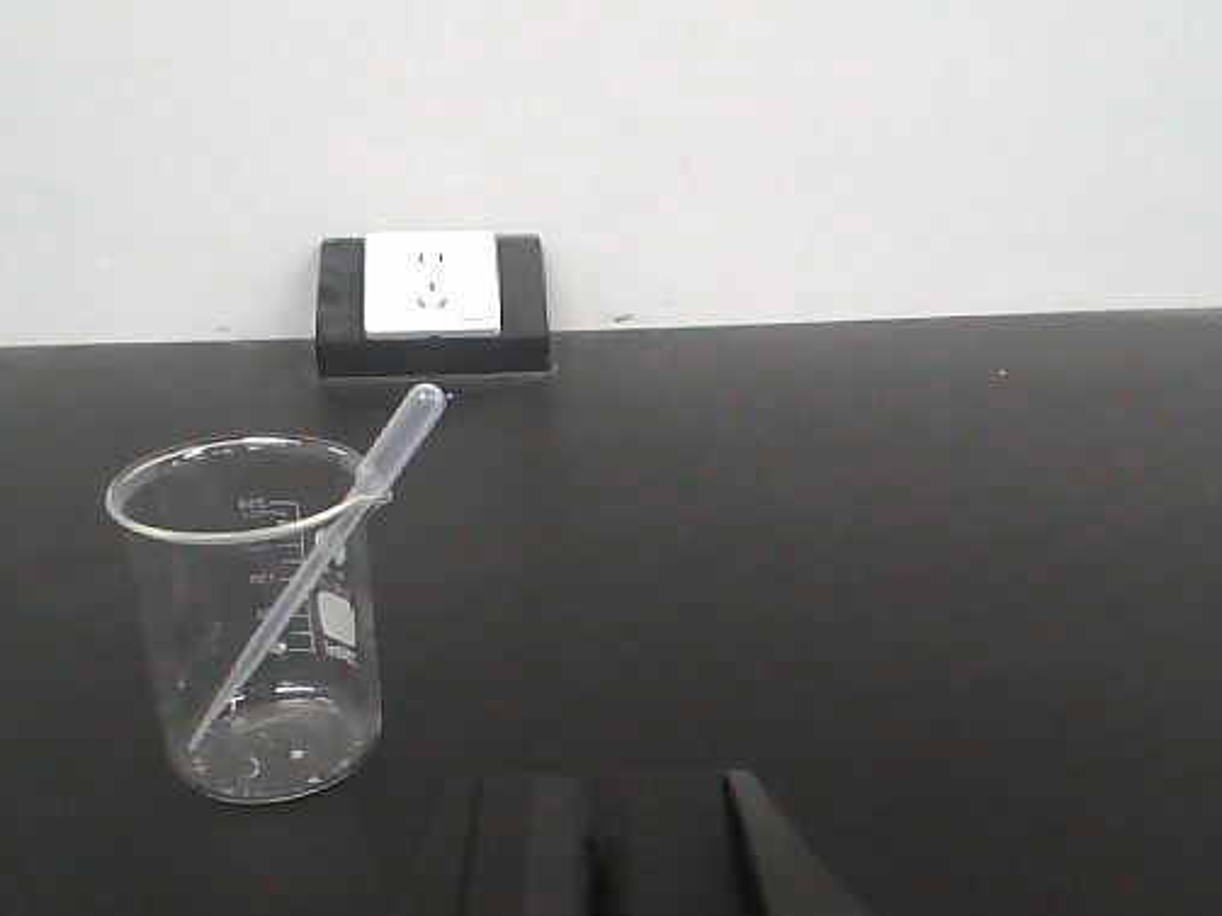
Q: Could you tell me whether the white wall socket would fit into a gap 1 in wide?
A: No.
